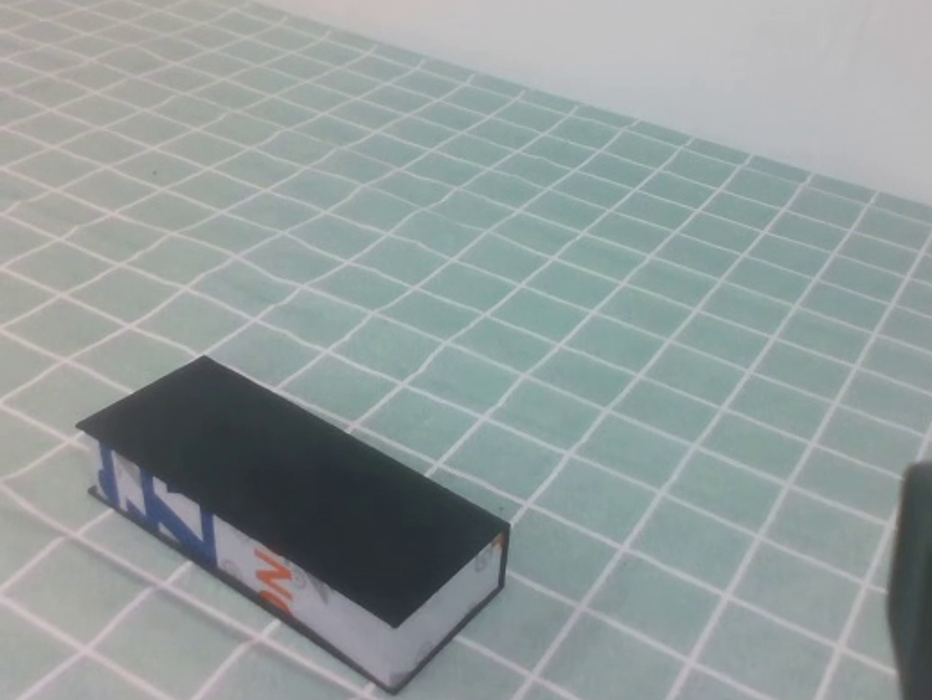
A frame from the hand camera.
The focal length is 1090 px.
The case seen at (x=297, y=513) — how wide is it in reality? Give it in cm. Return JSON.
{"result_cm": 7.4}
What's your best estimate of how long the case seen at (x=297, y=513) is? Give it in cm. Return JSON.
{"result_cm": 17.2}
What depth would a depth sensor at the camera report for the case seen at (x=297, y=513)? Give it in cm. Return JSON.
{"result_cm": 42.7}
